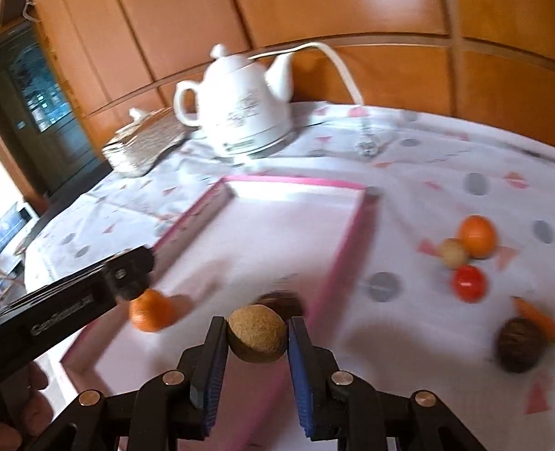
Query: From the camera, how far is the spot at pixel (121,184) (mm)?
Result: It's roughly 578 millimetres from the lens.
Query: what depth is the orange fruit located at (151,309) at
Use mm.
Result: 212 millimetres, roughly.
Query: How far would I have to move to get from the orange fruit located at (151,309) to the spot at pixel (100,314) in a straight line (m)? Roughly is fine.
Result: Straight line: 0.12 metres.
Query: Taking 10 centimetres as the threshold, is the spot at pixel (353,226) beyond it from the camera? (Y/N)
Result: Y.
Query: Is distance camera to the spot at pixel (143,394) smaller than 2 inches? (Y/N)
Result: N.
